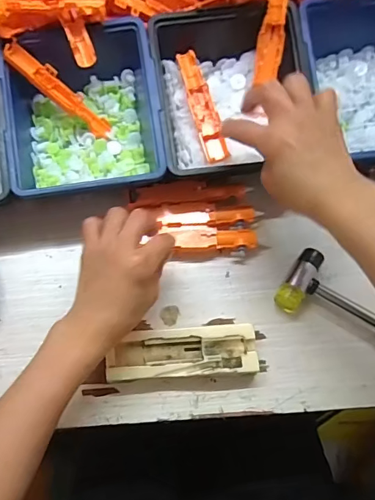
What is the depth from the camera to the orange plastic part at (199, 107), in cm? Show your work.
Opposite edges: (184, 53), (220, 162)
True span parallel to the image plane ≈ 11.7 cm
Apparent span = √((220 − 184)² + (162 − 53)²) = 115 px
Focal length ≈ 420 px
Depth = focal length × true span ÷ apparent span = 420 × 11.7 ÷ 115 = 42.7 cm
